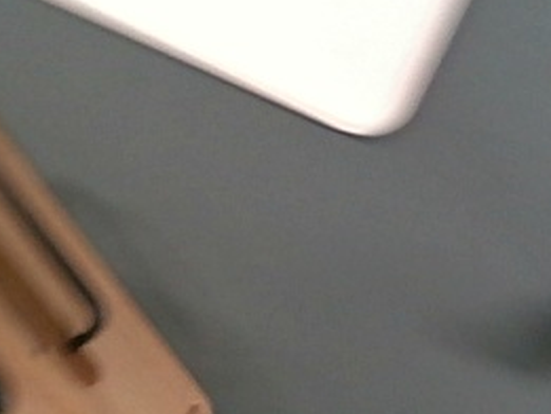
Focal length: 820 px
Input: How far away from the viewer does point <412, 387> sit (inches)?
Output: Looks like 23.5 inches.
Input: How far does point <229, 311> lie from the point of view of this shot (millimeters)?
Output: 604 millimeters, roughly.
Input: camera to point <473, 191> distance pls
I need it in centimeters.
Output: 57.4 centimeters.
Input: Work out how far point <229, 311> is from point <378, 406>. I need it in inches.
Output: It's about 5.2 inches.
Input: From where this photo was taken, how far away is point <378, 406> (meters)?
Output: Roughly 0.600 meters.
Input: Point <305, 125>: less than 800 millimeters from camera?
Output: Yes.
